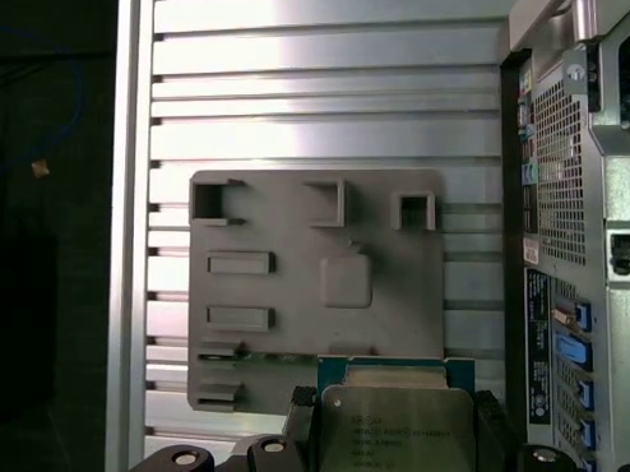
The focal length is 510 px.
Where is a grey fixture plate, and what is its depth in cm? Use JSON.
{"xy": [338, 230], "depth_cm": 42.7}
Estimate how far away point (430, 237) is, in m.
0.417
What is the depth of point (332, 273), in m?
0.290
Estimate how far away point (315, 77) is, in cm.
44.5
